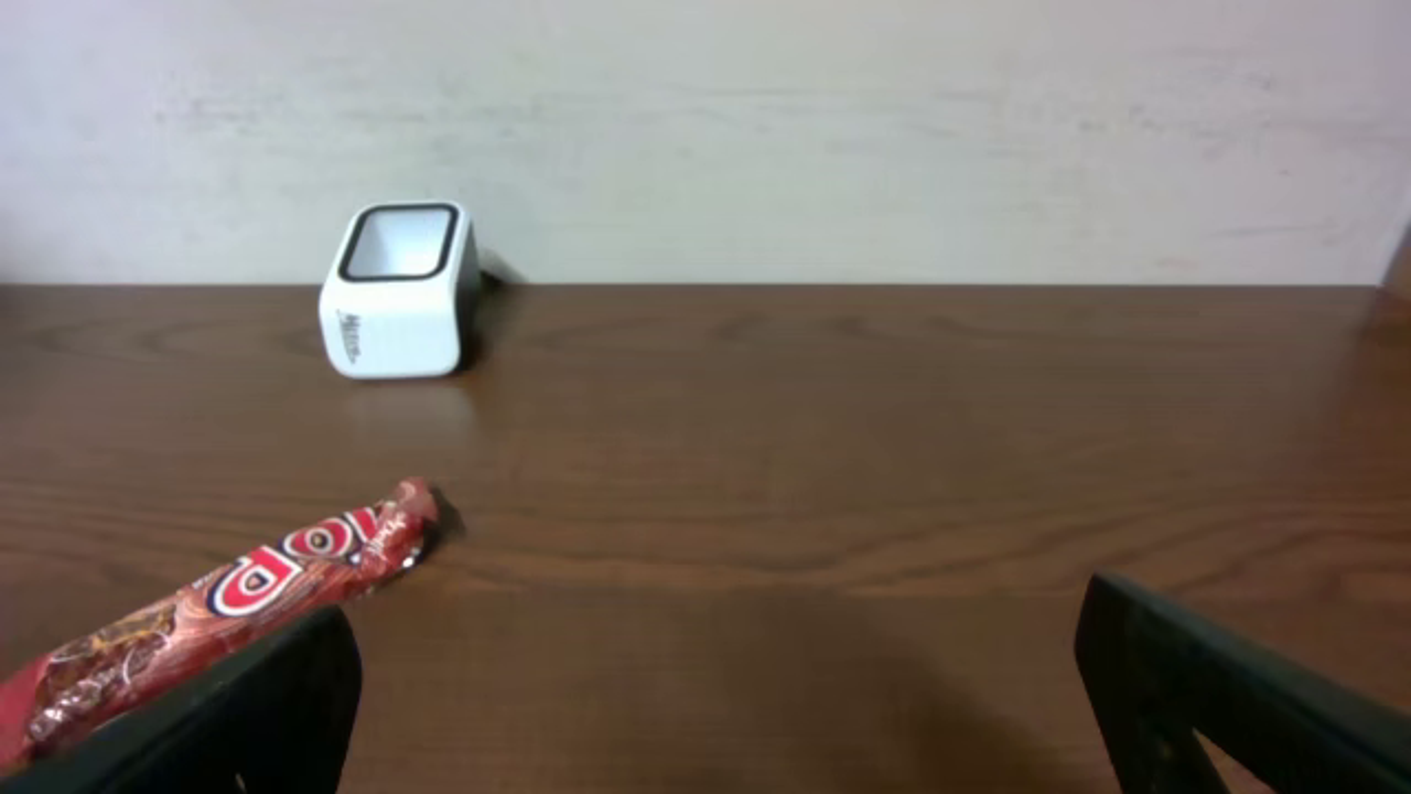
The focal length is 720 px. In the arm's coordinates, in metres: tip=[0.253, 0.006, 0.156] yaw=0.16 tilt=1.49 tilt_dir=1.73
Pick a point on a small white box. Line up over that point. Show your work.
Small white box: pixel (404, 276)
Going straight down, the gripper lands: below the image
Offset right in the image ~ -0.192 m
Offset up in the image ~ 0.369 m
Image right, in the arm's axes = (cos(yaw), sin(yaw)) = (cos(0.16), sin(0.16)) = (0.987, 0.159)
Image up, in the arm's axes = (-sin(yaw), cos(yaw)) = (-0.159, 0.987)
Move = offset right * image right + offset up * image up = -0.192 * (0.987, 0.159) + 0.369 * (-0.159, 0.987) = (-0.248, 0.334) m
Target = tip + move = (0.253, 0.006) + (-0.248, 0.334) = (0.005, 0.340) m
Distance to move = sqrt((-0.248)**2 + 0.334**2) = 0.416 m
Lined up before the move (within 0.02 m)? 0.416 >= 0.02, so no
